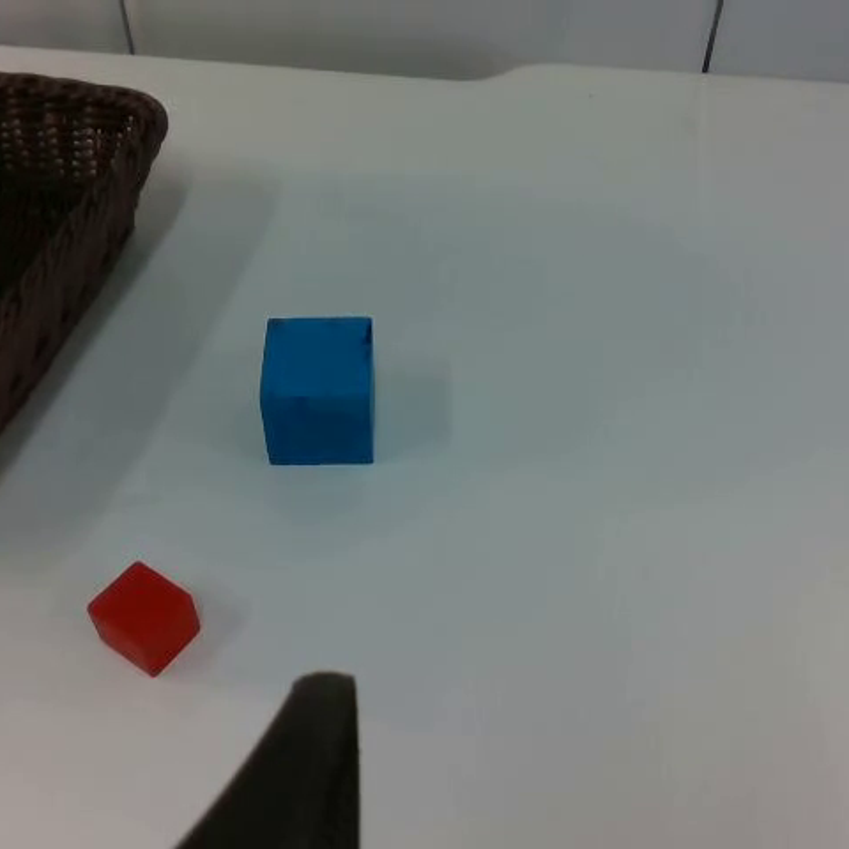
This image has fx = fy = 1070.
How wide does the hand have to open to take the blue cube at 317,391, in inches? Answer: 2 inches
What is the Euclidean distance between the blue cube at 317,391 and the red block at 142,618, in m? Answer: 0.12 meters
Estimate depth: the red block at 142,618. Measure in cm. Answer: 43 centimeters
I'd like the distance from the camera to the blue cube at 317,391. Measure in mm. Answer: 469 millimeters
